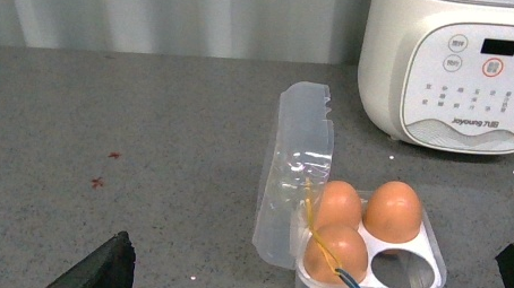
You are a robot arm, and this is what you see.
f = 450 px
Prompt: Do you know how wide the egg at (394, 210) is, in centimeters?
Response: About 3.8 centimeters

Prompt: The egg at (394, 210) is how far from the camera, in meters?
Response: About 0.316 meters

